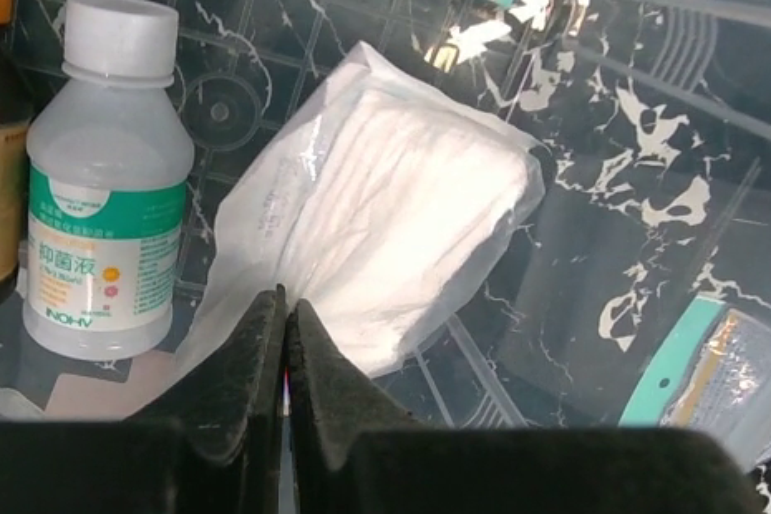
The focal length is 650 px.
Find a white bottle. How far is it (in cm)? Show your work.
Position in the image: (111, 151)
Edge pixels: (32, 168), (184, 189)
Span in the image = √((184 − 32)² + (189 − 168)²) = 153 px
True span ≈ 4.1 cm
Depth = focal length × true span ÷ span in the image = 650 × 4.1 ÷ 153 = 17.4 cm
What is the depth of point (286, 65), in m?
0.206
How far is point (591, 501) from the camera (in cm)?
3.1
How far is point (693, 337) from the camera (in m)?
0.275
